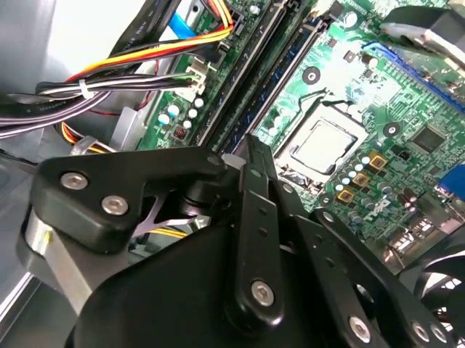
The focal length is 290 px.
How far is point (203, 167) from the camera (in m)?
0.112
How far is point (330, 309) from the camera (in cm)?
7.0
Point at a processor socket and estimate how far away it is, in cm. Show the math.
Pixel: (327, 135)
Edges: (298, 172), (344, 114)
Span in the image = √((344 - 298)² + (172 - 114)²) = 74 px
Real span ≈ 5.4 cm
Depth = focal length × real span / span in the image = 290 × 5.4 / 74 = 21.2 cm
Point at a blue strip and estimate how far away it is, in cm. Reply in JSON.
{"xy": [178, 25], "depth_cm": 14.1}
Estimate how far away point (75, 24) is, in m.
0.193
